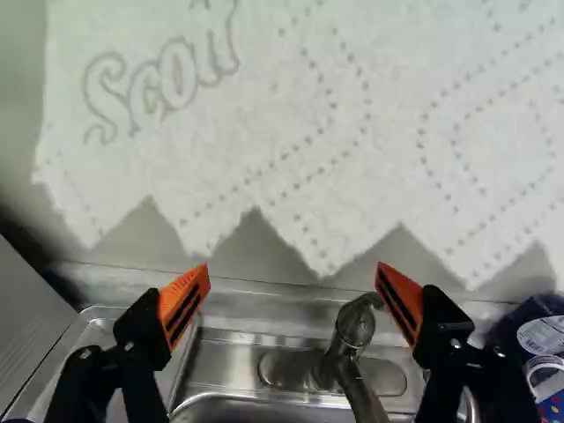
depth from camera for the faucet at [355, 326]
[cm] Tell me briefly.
From the viewpoint of this photo, the faucet at [355, 326] is 25.5 centimeters away.
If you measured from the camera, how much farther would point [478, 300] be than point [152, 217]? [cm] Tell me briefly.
Relative to the camera, point [478, 300] is deeper than point [152, 217] by 8.1 centimeters.
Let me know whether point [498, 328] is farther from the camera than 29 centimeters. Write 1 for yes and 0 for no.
1
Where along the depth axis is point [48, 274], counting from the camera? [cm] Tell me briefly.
The distance from the camera to point [48, 274] is 38.8 centimeters.
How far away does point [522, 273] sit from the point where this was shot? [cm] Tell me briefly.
Seen from the camera, point [522, 273] lies at a depth of 35.3 centimeters.
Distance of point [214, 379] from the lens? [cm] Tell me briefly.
Point [214, 379] lies at roughly 35.3 centimeters from the camera.
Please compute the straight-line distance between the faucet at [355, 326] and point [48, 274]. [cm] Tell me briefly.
The faucet at [355, 326] and point [48, 274] are 55.7 centimeters apart.
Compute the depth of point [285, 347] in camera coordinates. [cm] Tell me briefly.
Along the camera's viewing axis, point [285, 347] is 39.8 centimeters out.
